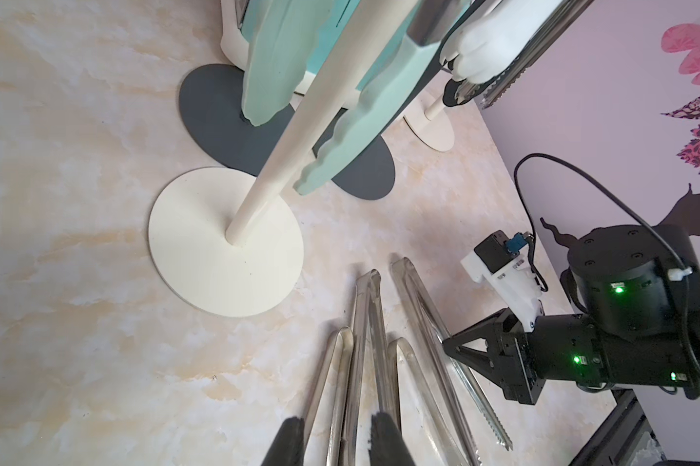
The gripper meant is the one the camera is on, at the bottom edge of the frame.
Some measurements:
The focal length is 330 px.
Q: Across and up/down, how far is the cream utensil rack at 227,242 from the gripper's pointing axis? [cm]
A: Shift 9.6 cm to the left and 3.9 cm down.
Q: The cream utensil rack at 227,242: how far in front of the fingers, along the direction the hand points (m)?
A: Around 0.202 m forward.
